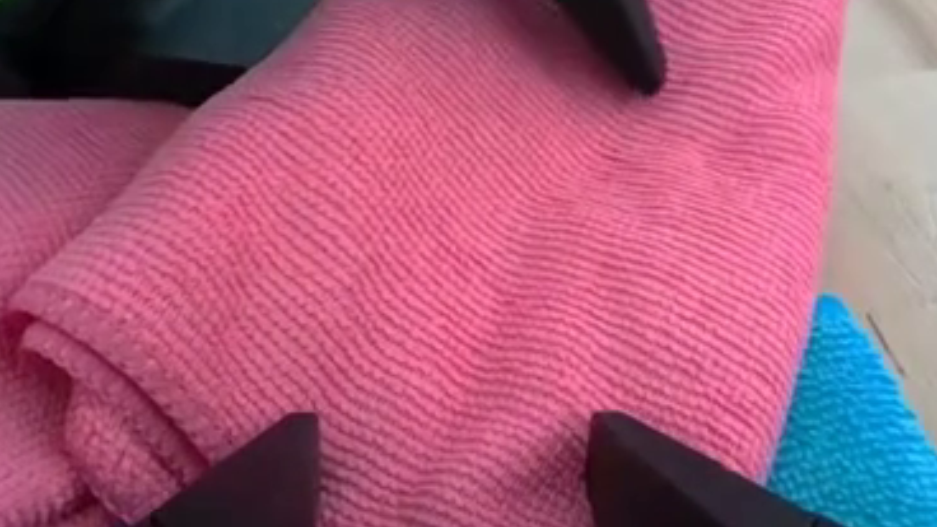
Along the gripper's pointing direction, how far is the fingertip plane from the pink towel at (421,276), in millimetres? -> 14
